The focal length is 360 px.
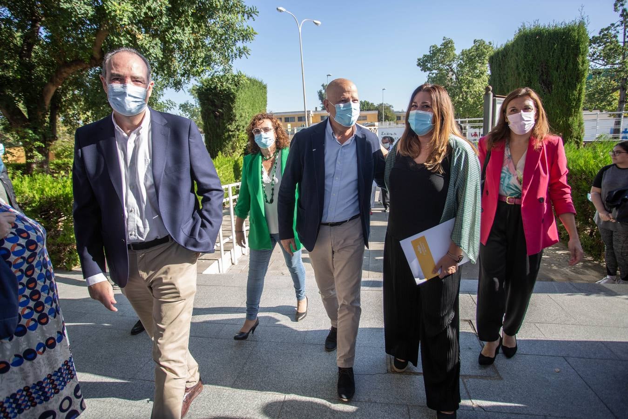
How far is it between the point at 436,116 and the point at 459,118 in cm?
3702

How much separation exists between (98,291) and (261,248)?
1319 millimetres

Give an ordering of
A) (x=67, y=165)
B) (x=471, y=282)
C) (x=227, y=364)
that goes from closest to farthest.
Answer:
1. (x=227, y=364)
2. (x=471, y=282)
3. (x=67, y=165)

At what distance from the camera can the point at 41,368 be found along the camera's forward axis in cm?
167

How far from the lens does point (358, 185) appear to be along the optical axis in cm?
241

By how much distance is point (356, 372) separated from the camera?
251cm

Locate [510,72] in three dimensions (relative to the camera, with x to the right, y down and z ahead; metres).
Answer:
(7.18, -4.99, 13.07)

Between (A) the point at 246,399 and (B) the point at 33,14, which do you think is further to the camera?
(B) the point at 33,14

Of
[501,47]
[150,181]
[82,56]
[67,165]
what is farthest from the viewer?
[501,47]

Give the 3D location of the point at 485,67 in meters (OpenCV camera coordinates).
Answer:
(17.41, -14.45, 36.41)

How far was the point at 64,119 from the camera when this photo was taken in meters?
10.3

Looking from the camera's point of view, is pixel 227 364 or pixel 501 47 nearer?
pixel 227 364

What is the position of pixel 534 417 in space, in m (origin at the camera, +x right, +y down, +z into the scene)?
(1.27, 1.19, 2.05)

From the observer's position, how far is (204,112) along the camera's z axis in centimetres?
1581

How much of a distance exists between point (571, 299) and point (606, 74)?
96.1ft

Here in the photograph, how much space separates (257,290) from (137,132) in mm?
1635

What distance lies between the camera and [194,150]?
2.05 metres

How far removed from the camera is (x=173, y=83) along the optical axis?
935 cm

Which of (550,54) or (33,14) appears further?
(550,54)

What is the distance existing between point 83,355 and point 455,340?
279cm

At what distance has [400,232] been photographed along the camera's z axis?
2.21 meters

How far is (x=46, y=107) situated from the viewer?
8.55m

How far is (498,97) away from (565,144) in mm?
7936
